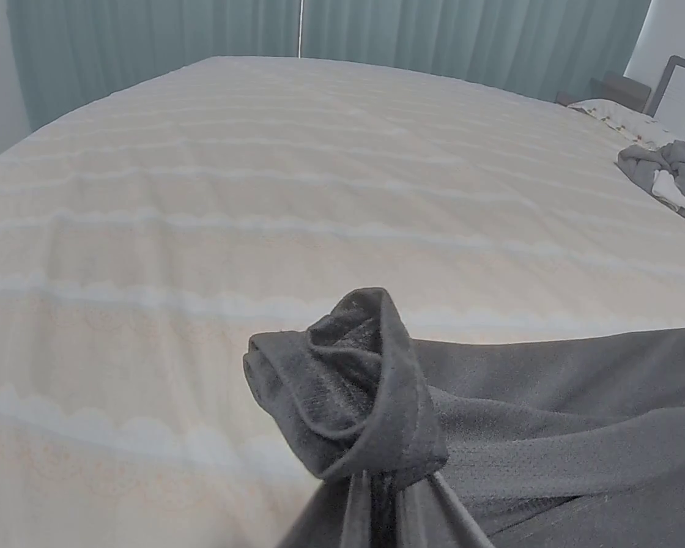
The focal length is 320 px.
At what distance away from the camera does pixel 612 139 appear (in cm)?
73.9

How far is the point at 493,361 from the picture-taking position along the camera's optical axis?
141 mm

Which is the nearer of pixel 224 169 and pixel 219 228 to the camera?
pixel 219 228

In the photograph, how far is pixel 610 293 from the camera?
19.5 cm

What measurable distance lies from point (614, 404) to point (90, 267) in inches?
12.56

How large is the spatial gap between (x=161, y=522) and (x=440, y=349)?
5.41 inches

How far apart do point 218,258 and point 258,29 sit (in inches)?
58.69

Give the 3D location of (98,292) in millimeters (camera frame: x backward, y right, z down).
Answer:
(-164, -145, 9)

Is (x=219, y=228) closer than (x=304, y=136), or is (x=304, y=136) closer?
(x=219, y=228)

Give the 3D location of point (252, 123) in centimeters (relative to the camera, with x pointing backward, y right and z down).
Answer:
(-38.8, -11.9, -19.4)

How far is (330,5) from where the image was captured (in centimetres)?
112.9

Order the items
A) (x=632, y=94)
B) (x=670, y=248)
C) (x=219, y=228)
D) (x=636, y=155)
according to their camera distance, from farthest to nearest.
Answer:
(x=632, y=94) > (x=636, y=155) > (x=670, y=248) > (x=219, y=228)

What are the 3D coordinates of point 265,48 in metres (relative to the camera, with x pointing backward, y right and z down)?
(-1.250, -0.362, -1.005)

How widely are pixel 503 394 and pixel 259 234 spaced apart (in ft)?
0.572

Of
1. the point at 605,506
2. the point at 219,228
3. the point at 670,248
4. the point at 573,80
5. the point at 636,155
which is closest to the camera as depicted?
the point at 605,506

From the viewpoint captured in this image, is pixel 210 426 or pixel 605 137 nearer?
pixel 210 426

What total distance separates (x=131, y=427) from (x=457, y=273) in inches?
7.68

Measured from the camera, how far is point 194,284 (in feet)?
0.573

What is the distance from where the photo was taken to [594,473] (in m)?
0.096

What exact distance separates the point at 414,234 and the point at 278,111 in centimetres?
32.9

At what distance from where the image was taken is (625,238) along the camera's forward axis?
264mm

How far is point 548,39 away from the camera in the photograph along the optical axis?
1.136 m

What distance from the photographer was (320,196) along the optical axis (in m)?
0.255
